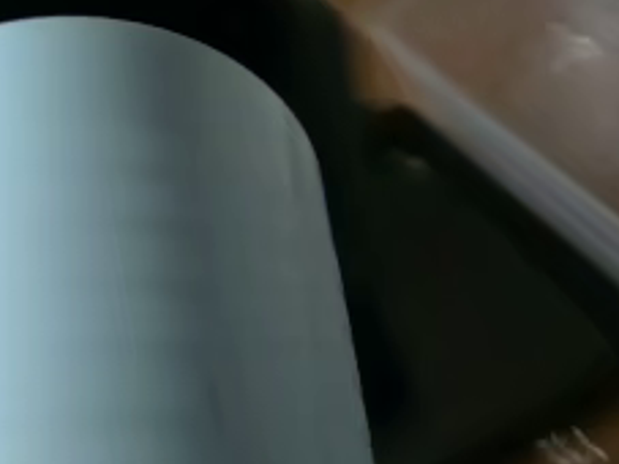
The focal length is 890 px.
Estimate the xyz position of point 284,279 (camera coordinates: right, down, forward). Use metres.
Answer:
(-0.003, 0.005, 0.095)

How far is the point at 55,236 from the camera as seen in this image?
0.083m

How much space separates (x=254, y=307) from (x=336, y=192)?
0.199ft

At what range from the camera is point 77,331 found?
7.9 centimetres

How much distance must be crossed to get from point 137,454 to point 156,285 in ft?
0.055

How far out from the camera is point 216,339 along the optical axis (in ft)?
0.278

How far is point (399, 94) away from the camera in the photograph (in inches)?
27.69

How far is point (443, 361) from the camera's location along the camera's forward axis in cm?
50.8

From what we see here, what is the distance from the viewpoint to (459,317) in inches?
20.71

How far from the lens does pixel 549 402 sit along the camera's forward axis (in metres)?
0.464

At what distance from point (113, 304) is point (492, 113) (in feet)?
1.903

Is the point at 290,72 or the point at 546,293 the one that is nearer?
the point at 290,72

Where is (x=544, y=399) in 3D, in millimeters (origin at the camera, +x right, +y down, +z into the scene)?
(112, 84, 467)

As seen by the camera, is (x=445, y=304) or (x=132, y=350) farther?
(x=445, y=304)

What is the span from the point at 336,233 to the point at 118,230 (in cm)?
6.4

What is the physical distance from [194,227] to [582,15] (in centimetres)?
59.1

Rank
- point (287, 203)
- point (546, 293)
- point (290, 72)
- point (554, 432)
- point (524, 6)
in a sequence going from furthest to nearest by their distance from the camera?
point (524, 6)
point (546, 293)
point (554, 432)
point (290, 72)
point (287, 203)

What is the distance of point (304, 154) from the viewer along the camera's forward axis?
0.375ft

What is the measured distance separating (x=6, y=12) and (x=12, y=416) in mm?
64

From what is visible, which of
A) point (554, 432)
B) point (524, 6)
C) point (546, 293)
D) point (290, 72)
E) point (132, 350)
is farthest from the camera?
point (524, 6)

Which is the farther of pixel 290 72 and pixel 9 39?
pixel 290 72

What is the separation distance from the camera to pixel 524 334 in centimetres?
50.1

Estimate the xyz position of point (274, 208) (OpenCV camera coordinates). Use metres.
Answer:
(-0.004, -0.002, 0.099)
